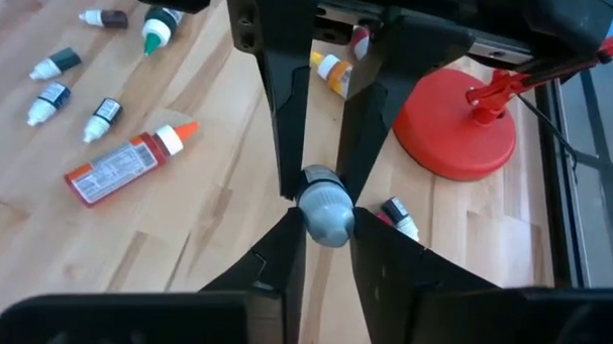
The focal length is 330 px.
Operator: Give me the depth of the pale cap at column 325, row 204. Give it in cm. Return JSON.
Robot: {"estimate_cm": 10.3}
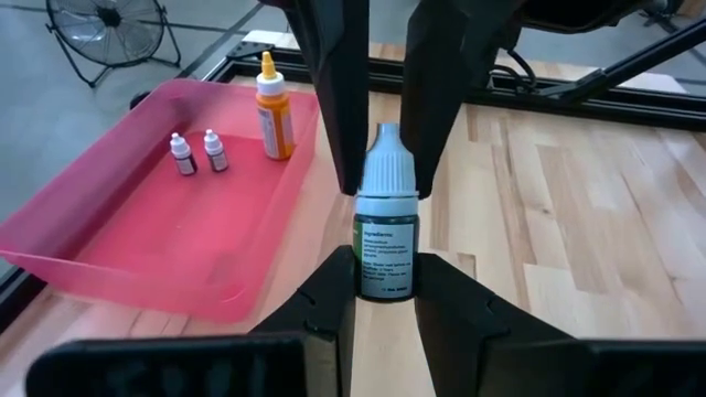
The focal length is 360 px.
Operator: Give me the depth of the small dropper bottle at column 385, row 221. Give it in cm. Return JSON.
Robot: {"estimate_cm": 9.4}
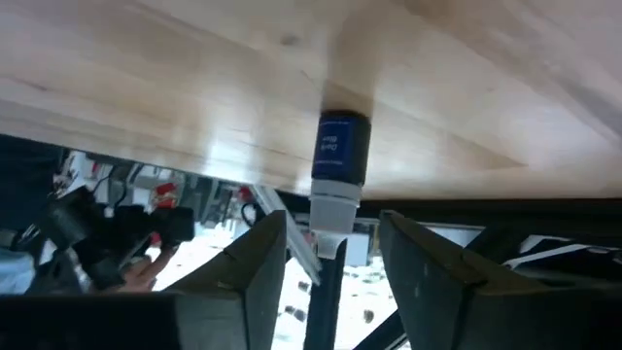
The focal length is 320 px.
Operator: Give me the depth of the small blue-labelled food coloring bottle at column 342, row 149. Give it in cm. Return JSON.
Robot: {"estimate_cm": 10.4}
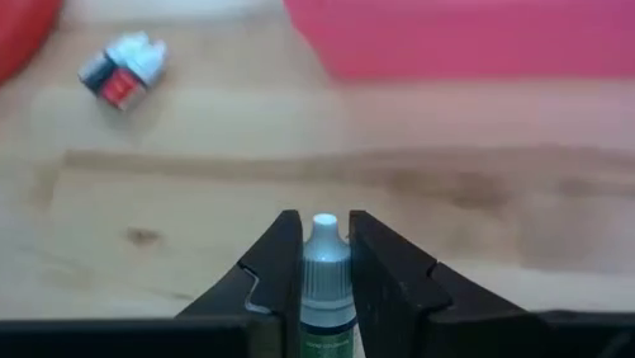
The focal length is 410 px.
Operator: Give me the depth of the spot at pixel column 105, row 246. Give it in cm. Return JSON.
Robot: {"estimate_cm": 22.9}
